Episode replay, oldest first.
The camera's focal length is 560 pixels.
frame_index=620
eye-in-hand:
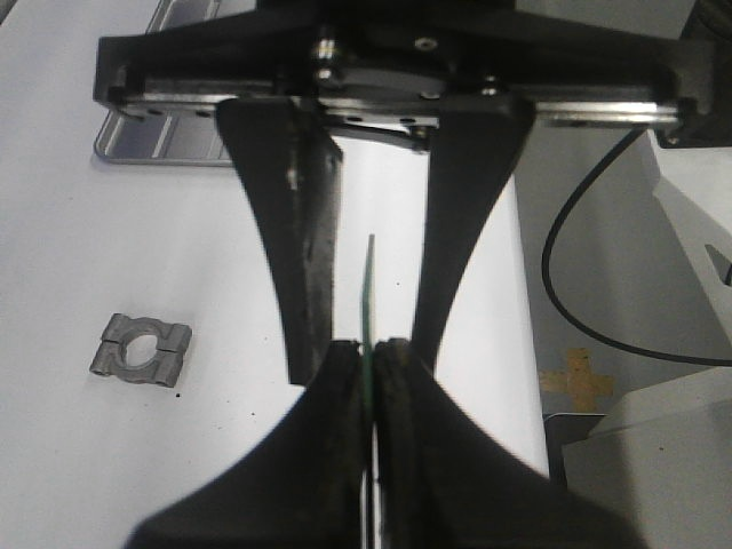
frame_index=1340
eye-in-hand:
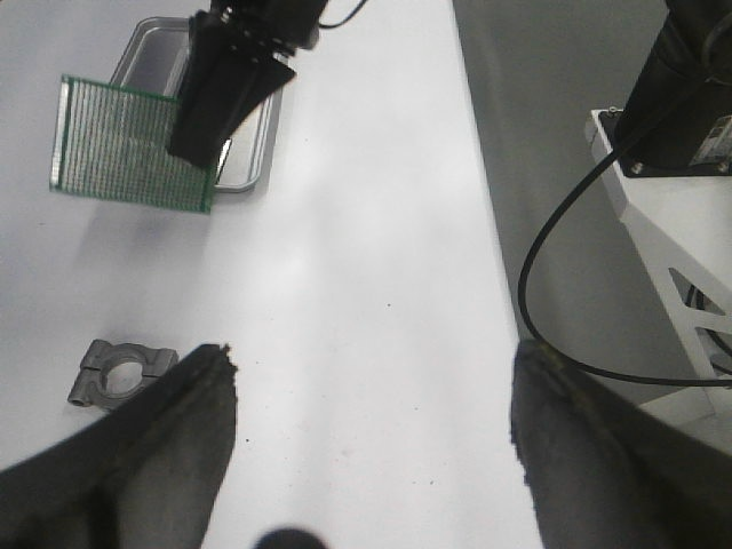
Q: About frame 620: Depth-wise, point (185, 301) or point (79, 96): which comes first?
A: point (185, 301)
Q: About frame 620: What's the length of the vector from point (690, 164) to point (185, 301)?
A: ~379 mm
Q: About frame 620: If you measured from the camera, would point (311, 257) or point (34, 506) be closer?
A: point (311, 257)
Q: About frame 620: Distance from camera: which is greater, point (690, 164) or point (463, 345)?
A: point (690, 164)
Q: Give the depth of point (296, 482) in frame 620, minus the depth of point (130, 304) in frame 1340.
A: -304 mm
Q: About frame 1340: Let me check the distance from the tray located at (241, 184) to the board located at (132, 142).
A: ~122 mm
